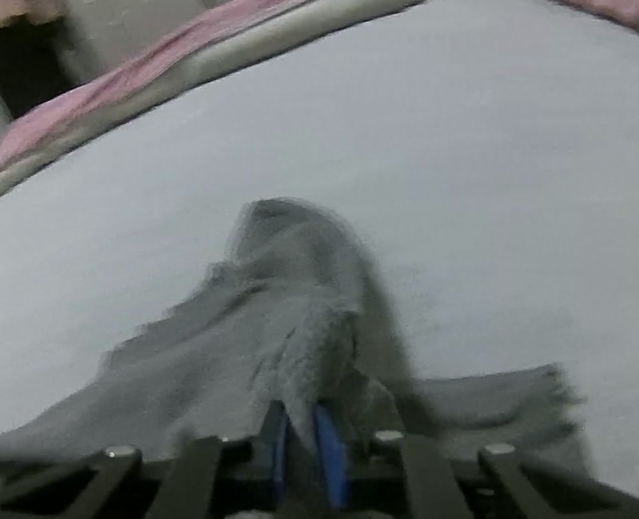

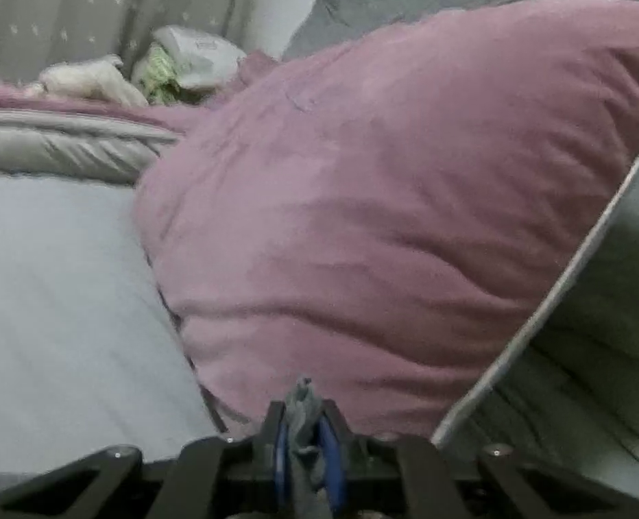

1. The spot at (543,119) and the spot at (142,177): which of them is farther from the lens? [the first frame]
Probably the spot at (142,177).
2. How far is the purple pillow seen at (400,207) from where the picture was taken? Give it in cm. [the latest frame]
The purple pillow seen at (400,207) sits about 27.1 centimeters away.
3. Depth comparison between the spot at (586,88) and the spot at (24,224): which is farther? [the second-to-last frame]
The spot at (24,224).
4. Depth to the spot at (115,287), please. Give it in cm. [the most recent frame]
Roughly 47.5 centimeters.
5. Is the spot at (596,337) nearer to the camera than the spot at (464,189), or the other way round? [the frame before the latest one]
The spot at (596,337), it seems.
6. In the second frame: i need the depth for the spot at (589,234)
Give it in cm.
Maybe 25.2 centimeters.
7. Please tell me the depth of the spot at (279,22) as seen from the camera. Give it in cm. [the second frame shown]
The depth is 193.9 centimeters.
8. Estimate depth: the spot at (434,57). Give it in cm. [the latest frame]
Somewhere near 30.9 centimeters.
